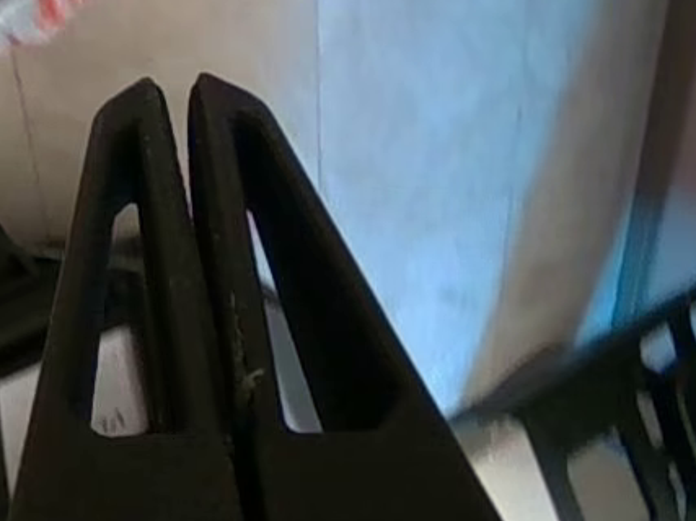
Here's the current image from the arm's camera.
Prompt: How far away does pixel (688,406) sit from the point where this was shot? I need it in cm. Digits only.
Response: 68.4

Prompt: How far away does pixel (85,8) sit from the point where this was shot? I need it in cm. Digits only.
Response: 79.7

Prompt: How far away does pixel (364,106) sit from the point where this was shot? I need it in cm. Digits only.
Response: 108.8

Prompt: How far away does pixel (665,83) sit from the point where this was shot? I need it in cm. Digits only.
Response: 142.1

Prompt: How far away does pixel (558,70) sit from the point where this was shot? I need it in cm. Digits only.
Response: 128.4

